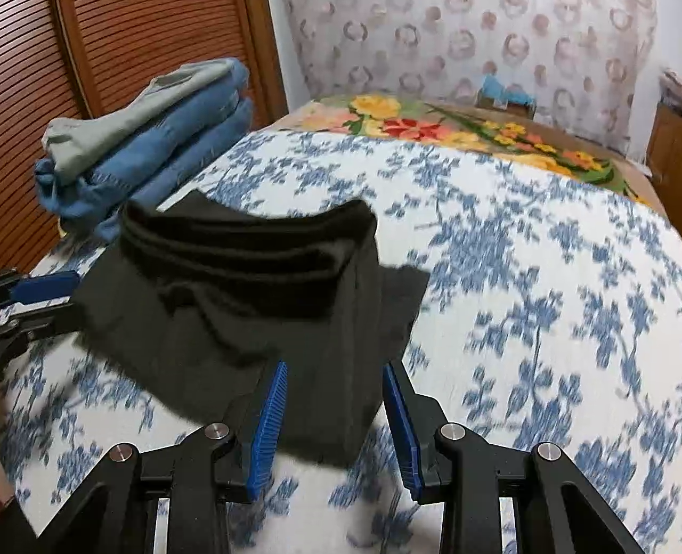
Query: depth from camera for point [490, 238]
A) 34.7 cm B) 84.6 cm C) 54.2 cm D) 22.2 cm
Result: D
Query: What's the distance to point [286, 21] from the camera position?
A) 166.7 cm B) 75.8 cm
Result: A
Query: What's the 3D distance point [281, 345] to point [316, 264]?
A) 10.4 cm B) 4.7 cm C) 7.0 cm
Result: B
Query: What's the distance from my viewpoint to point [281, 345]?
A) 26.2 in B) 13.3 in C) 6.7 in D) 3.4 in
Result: C
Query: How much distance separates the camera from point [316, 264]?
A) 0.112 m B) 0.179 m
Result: B
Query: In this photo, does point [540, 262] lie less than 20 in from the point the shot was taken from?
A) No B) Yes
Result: B
